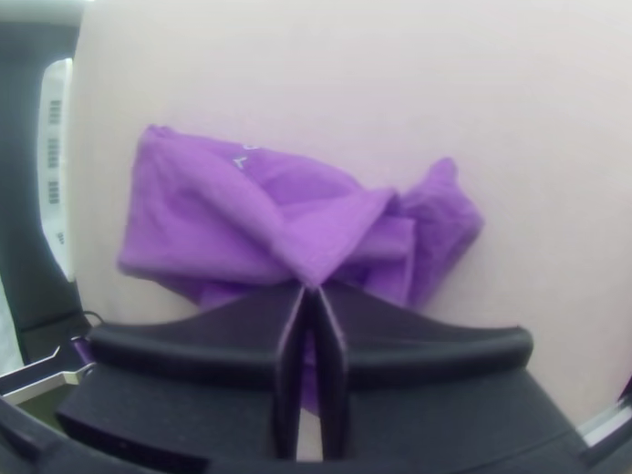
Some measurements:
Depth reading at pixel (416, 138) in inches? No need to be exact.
Around 7 inches.
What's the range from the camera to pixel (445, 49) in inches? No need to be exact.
I'd estimate 6 inches.
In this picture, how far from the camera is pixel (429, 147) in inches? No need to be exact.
7 inches.
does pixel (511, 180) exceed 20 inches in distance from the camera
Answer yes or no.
no
